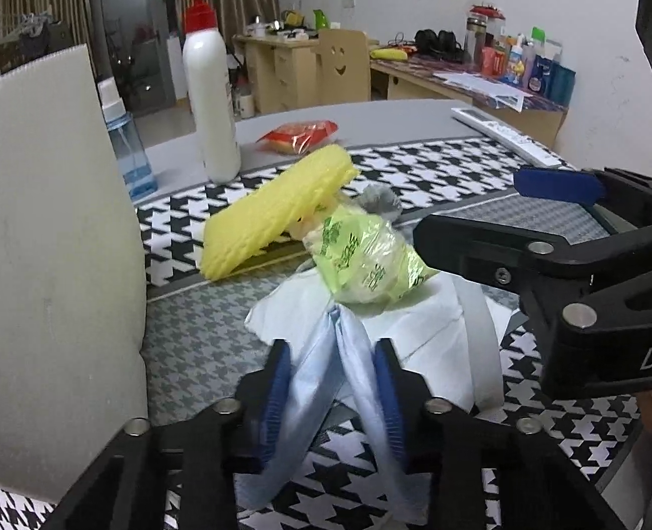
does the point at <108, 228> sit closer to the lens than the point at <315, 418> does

no

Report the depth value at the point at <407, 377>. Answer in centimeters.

approximately 8.8 centimeters

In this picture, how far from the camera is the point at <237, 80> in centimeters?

approximately 246.0 centimeters

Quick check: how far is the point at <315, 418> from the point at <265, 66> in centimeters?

approximately 248.6 centimeters

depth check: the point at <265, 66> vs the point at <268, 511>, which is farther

the point at <265, 66>

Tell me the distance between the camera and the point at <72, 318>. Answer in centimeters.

approximately 8.7 centimeters

